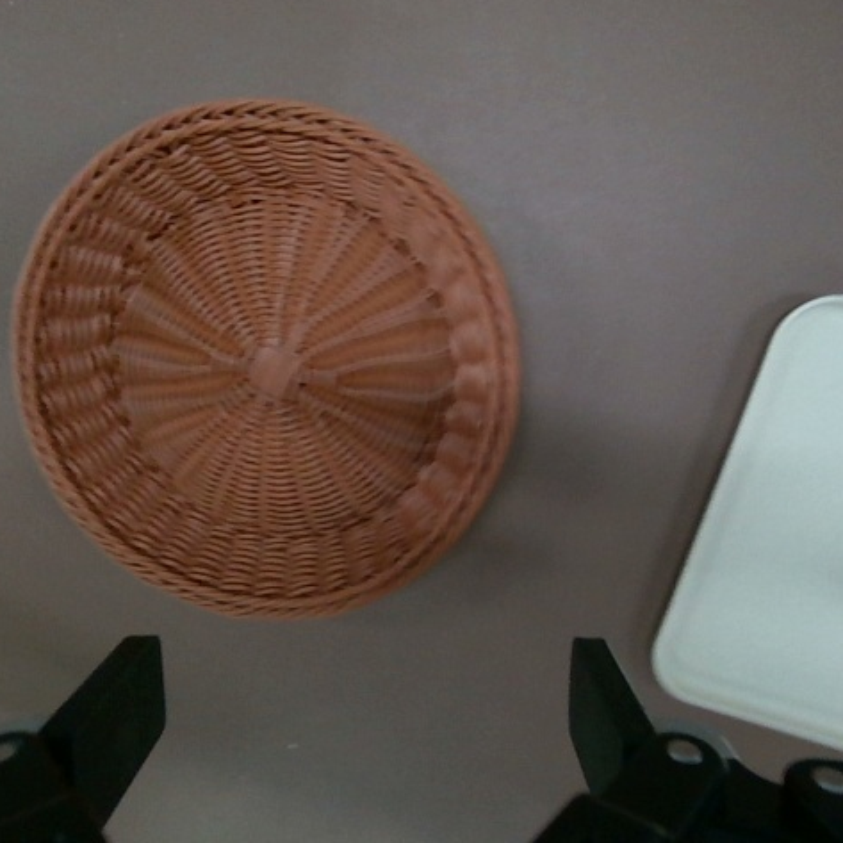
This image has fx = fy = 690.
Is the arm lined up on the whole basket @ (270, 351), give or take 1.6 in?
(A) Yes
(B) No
B

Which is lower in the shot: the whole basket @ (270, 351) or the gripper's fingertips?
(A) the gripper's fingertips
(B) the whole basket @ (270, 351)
A

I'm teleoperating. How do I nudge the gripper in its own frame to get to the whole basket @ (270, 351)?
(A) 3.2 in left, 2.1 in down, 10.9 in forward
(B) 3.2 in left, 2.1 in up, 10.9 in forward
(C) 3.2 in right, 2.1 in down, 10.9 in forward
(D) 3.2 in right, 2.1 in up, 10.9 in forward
B

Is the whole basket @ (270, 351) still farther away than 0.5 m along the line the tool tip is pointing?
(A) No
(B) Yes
A

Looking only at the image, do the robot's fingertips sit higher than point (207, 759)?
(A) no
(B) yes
B

